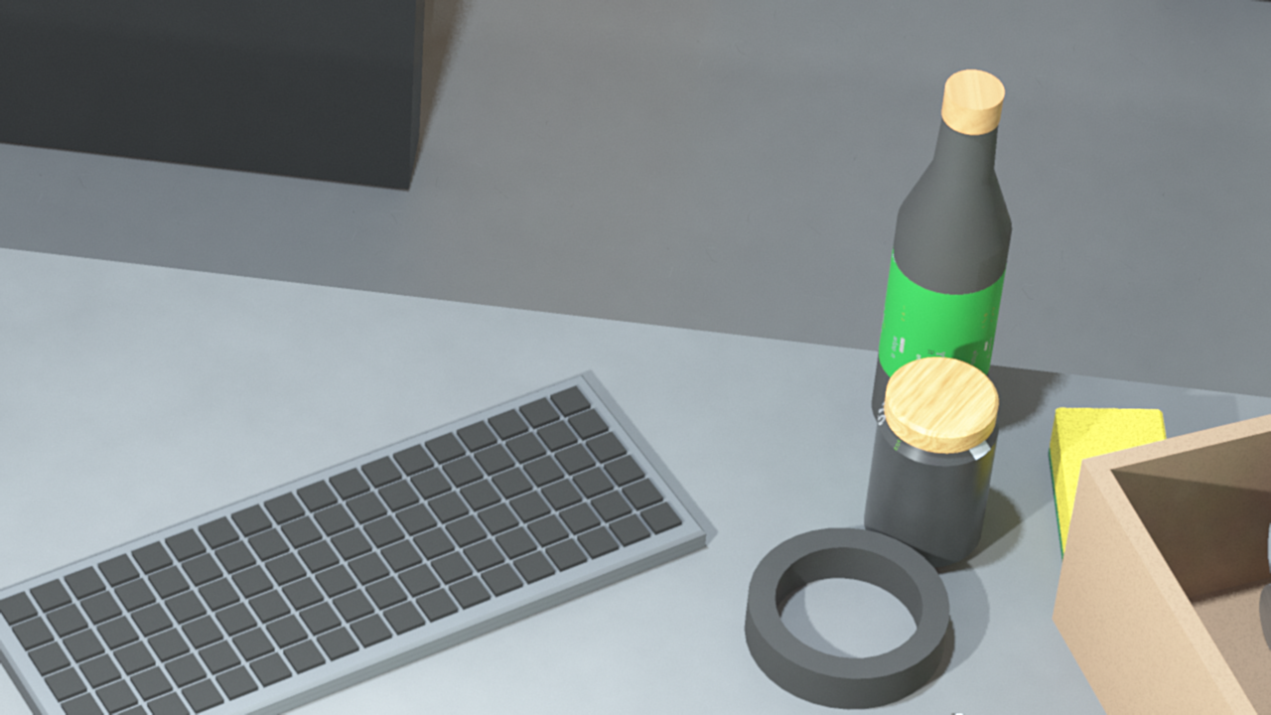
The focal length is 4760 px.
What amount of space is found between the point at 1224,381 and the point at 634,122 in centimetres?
50.0

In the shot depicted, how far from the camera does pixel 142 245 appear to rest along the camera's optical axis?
3.501m

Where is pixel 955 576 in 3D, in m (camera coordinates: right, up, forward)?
(0.167, -0.114, 2.481)

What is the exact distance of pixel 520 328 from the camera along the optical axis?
2591 millimetres

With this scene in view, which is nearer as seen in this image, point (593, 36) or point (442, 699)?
point (442, 699)

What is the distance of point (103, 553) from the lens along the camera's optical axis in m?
2.436

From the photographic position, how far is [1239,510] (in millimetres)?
2440

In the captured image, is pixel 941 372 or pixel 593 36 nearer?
pixel 941 372

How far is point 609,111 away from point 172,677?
132.2 cm

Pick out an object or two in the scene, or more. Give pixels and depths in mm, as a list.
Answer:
- keyboard (351, 568): 2438 mm

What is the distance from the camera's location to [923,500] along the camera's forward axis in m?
2.441

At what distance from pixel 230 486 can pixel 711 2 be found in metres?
1.316

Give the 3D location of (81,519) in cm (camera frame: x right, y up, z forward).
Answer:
(-28.8, -8.4, 247.1)

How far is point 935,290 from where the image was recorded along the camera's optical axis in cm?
246.4

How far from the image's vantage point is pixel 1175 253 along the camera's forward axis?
11.694ft

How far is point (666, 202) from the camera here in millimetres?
3569

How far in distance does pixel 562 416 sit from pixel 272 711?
0.251m
